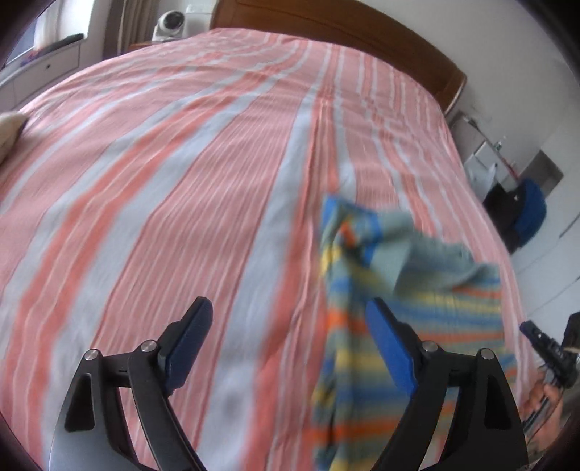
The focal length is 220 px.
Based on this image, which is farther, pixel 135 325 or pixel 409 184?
pixel 409 184

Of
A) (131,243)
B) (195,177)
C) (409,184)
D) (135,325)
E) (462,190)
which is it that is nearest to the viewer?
(135,325)

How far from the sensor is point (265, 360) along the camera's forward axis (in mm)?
129

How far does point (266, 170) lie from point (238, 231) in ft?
0.278

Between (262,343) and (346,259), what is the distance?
0.305 feet

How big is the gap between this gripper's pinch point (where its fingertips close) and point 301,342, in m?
0.040

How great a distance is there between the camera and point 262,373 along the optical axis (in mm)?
123

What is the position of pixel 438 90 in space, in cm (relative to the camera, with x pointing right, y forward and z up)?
(110.5, 108.3, 109.8)

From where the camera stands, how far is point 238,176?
207 millimetres

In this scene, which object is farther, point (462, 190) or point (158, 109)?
point (462, 190)

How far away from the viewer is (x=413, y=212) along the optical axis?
309 millimetres

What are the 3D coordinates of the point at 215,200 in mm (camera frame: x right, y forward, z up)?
(-62, 182, 34)

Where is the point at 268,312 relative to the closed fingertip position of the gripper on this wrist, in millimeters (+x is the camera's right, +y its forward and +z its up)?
(-13, 18, -15)

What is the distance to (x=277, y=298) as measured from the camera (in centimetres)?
15.6

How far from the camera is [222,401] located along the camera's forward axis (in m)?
0.104

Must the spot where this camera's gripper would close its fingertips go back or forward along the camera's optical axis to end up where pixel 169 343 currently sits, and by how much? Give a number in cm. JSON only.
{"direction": "back", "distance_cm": 6.1}

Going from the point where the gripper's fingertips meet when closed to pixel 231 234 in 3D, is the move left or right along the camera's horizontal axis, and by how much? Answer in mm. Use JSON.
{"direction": "left", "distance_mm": 44}

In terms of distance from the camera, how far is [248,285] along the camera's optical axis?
0.154 meters

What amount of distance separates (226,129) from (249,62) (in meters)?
0.511

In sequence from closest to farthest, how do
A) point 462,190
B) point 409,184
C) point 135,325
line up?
point 135,325 < point 409,184 < point 462,190

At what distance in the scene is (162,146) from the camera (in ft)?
0.647

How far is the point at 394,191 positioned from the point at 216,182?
0.268m

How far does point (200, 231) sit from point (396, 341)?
0.148 m

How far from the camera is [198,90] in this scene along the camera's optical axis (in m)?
0.312

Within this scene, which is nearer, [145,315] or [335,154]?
[145,315]

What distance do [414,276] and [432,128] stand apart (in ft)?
4.055

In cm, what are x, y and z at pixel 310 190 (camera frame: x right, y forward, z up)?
(2.3, 23.1, 5.3)
